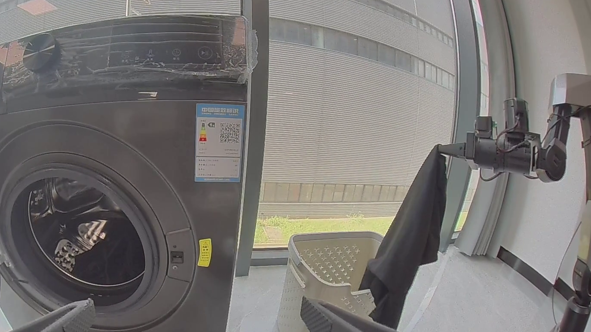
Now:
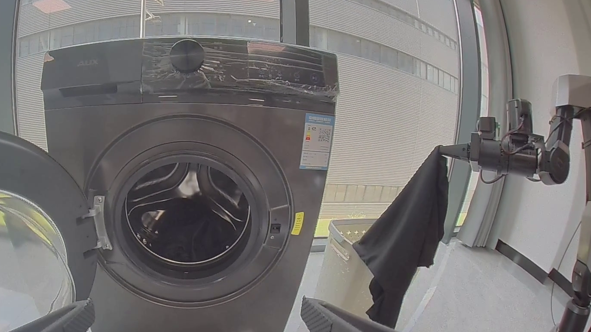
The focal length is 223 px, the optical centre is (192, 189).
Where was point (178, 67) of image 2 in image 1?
[31, 67]
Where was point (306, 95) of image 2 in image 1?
[194, 77]
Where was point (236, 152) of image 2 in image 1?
[109, 162]
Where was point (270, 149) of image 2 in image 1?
[149, 157]
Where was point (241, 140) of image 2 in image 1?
[112, 147]
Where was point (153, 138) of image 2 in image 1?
[24, 151]
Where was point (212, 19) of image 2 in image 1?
[163, 10]
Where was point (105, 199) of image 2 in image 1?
out of view
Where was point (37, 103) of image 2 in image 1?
out of view
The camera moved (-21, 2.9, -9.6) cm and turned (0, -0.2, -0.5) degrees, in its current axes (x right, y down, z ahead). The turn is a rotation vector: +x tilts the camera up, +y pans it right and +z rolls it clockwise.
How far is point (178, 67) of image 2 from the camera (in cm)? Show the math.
Match in image 1: (31, 67)
Lens distortion: too large to triangulate
Depth by eye ≈ 35.3 cm
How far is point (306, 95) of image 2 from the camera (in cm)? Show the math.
Match in image 1: (194, 77)
Lens distortion: too large to triangulate
Depth by eye ≈ 37.3 cm
